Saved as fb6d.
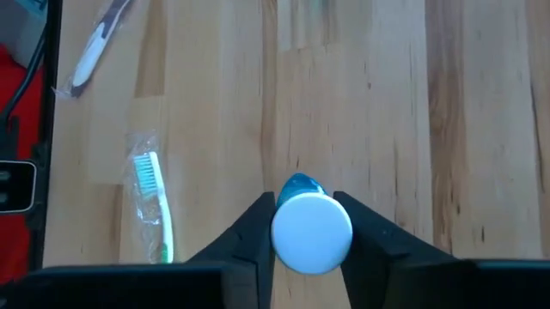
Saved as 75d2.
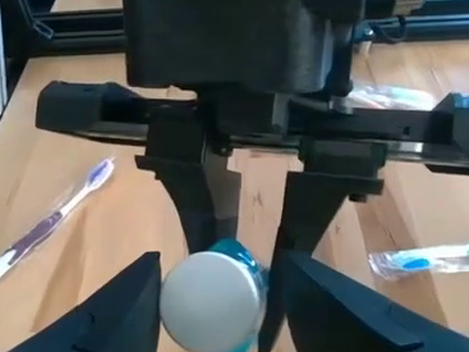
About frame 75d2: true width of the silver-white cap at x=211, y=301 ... 0.022 meters
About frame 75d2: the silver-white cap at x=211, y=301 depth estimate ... 0.088 meters
